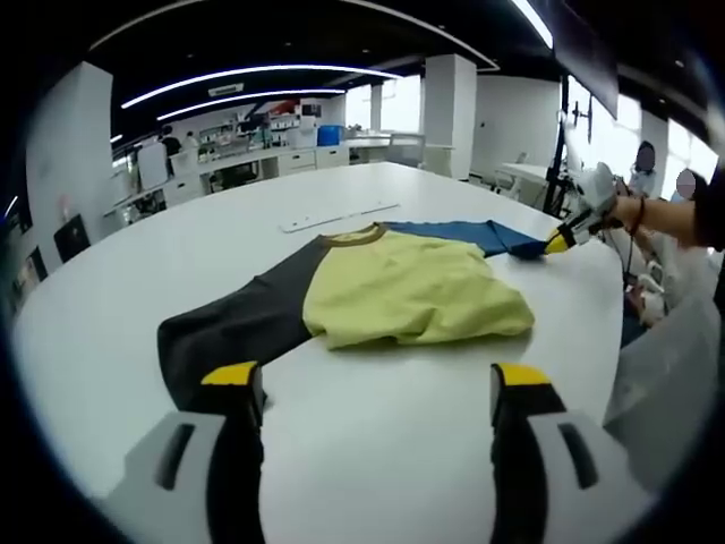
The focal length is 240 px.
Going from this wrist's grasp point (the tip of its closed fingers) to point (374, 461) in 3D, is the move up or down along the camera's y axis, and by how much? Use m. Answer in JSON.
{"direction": "down", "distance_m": 0.097}

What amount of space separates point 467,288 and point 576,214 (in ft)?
1.05

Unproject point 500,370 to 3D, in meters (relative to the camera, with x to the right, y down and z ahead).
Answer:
(0.060, 0.049, 0.093)

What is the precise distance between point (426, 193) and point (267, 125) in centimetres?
607.3

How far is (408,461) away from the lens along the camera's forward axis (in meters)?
0.14

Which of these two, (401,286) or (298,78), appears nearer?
(401,286)

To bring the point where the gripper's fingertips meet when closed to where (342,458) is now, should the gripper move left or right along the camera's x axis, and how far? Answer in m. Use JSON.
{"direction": "left", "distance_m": 0.021}

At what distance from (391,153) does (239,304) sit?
2.77 m

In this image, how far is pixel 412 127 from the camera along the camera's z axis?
502.7 cm

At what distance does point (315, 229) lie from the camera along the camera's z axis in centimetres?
47.3

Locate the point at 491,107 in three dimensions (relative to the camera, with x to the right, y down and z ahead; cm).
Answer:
(253.7, -342.8, 385.0)

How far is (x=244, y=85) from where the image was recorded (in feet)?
13.67

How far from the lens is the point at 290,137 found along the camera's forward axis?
2272 mm

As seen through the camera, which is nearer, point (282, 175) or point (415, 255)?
point (415, 255)

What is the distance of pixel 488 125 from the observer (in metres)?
4.09

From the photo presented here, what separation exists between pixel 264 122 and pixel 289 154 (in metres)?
4.22

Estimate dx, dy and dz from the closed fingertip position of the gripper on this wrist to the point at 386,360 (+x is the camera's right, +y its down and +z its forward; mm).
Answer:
(16, 42, 96)

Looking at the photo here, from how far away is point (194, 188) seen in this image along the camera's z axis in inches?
64.38

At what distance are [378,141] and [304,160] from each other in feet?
4.66

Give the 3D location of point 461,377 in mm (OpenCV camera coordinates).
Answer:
(84, 106, 200)

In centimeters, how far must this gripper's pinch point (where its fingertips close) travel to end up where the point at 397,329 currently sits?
10.0

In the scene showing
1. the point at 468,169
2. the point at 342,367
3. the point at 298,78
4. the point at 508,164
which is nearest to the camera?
the point at 342,367

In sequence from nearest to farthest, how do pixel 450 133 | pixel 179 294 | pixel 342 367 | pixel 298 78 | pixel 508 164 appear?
1. pixel 342 367
2. pixel 179 294
3. pixel 508 164
4. pixel 450 133
5. pixel 298 78

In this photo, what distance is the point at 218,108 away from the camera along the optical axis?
4464 mm

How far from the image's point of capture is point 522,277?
0.34 m

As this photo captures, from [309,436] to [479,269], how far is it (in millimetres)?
247
